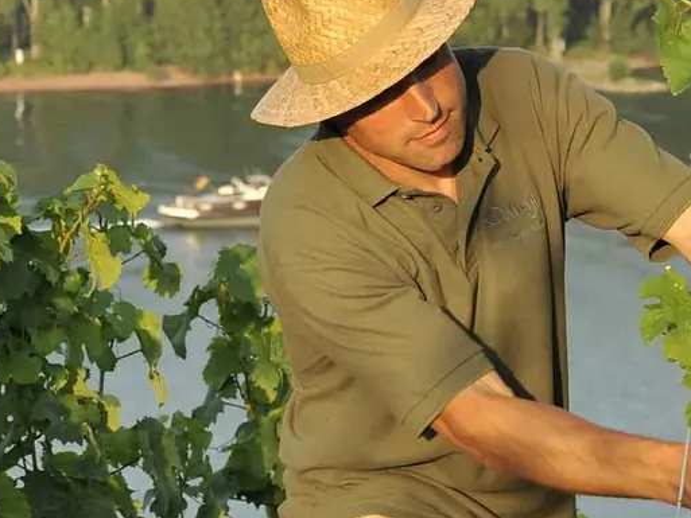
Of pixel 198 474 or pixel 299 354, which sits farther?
pixel 198 474

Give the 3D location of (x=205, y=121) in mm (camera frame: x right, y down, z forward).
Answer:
(-2319, -2279, 45475)

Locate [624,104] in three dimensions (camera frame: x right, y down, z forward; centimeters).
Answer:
(423, -235, 4134)

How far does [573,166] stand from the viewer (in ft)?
10.3

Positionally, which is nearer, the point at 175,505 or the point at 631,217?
the point at 631,217

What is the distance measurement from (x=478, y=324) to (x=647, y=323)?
1.59 feet

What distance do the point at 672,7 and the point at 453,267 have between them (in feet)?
1.45

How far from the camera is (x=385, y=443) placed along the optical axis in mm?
3094

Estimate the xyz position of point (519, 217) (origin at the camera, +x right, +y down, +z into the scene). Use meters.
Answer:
(0.20, -0.05, 3.07)

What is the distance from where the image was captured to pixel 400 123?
116 inches

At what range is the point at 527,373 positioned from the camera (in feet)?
10.1

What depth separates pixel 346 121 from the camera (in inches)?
117

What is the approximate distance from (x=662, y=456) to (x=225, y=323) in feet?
12.9

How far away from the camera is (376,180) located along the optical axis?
299cm

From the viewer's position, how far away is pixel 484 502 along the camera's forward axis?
3.14 meters

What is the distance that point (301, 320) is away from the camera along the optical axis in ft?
9.93

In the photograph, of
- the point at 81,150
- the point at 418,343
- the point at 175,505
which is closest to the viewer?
the point at 418,343

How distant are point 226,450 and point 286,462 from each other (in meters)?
3.21

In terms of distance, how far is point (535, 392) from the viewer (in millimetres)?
3083

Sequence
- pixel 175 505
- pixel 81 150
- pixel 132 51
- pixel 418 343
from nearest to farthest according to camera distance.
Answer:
pixel 418 343
pixel 175 505
pixel 81 150
pixel 132 51

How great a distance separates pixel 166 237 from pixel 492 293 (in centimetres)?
3152

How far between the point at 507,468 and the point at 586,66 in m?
41.0

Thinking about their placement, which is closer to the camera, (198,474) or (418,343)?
(418,343)
